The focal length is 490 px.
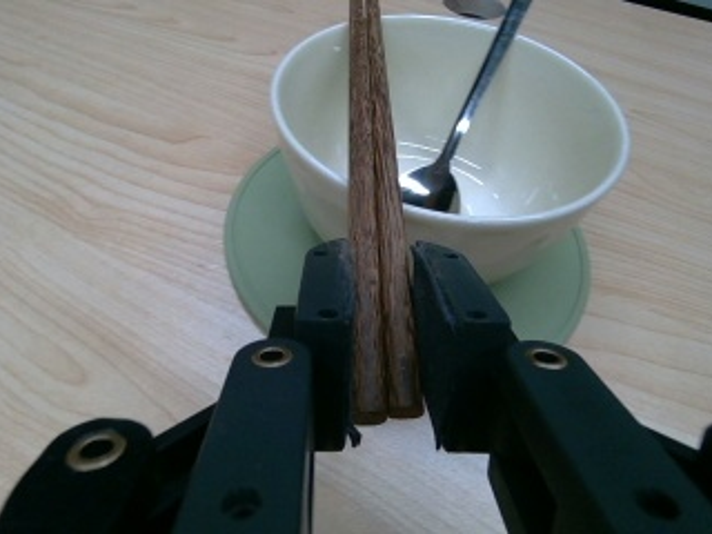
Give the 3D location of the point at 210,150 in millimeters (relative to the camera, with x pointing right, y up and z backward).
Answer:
(-75, 60, -246)

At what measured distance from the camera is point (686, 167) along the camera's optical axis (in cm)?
26.9

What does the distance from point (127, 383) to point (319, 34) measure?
0.481 feet

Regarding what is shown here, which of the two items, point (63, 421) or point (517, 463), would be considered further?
point (63, 421)

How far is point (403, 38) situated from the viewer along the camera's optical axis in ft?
0.669

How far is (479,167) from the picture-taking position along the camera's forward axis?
0.722 ft

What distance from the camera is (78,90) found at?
10.67 inches

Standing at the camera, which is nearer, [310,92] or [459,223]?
[459,223]

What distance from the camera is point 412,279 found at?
0.099 m

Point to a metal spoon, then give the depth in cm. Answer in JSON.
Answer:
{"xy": [477, 94], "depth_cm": 19.7}

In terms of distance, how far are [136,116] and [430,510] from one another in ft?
0.782

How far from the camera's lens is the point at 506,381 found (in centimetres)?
7.1

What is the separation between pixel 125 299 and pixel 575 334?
17.8 centimetres

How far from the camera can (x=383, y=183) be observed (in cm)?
12.2

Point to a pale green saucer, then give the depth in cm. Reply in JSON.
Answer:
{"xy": [254, 234], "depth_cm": 20.7}

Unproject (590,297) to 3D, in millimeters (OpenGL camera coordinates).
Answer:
(99, -13, -206)

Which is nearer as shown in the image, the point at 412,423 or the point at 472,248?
the point at 472,248

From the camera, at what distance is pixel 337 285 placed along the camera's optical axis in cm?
8.5

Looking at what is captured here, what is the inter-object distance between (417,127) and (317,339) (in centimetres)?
16.8

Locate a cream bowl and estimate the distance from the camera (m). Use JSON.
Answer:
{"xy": [548, 143], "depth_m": 0.198}
